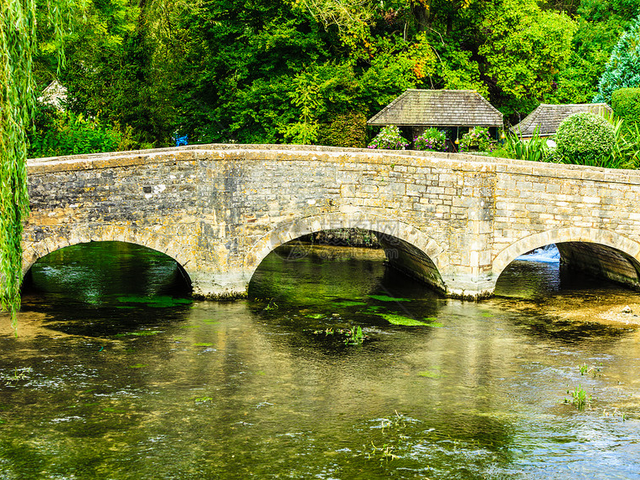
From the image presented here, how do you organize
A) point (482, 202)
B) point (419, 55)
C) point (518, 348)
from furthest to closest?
point (419, 55)
point (482, 202)
point (518, 348)

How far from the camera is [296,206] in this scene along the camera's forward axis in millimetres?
15561

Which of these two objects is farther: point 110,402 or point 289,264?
point 289,264

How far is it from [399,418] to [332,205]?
6.83 metres

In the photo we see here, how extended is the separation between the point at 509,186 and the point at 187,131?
1389cm

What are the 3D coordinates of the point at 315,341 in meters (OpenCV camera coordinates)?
(-0.08, 1.84, 13.23)

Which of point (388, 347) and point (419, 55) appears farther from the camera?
point (419, 55)

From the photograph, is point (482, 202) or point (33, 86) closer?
point (33, 86)

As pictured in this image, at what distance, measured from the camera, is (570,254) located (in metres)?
19.7

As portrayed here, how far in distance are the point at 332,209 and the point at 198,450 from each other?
787cm

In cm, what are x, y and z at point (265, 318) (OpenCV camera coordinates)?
(-110, 158, 1463)

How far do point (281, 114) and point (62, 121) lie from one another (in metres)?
6.92

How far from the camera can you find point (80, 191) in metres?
14.7

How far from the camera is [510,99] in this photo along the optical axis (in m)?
29.8

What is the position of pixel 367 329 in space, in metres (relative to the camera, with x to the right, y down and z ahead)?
(0.91, 1.73, 14.02)

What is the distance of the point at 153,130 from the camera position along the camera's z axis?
2319 cm

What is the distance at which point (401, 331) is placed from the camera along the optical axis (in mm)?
13916

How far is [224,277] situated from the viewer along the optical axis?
51.3 ft

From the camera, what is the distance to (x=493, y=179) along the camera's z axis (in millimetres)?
15457

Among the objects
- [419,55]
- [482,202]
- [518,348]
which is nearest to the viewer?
[518,348]

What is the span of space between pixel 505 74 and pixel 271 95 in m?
9.76

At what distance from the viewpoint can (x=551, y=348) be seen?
41.8ft

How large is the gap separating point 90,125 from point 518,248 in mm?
12637
